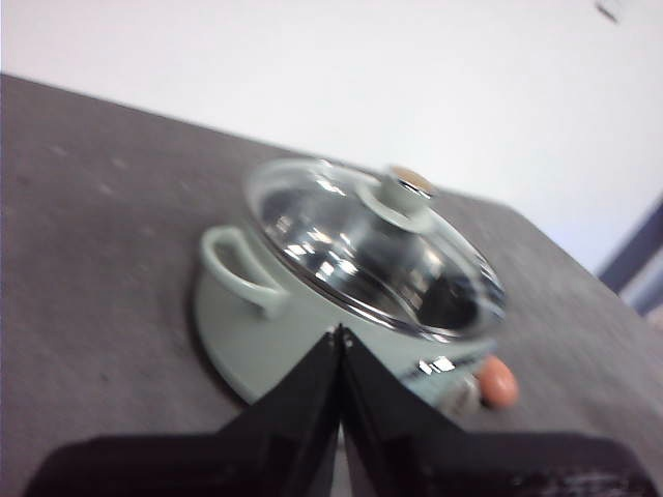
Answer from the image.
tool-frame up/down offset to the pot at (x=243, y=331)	9.5 cm down
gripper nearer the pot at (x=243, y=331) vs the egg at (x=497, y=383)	the pot
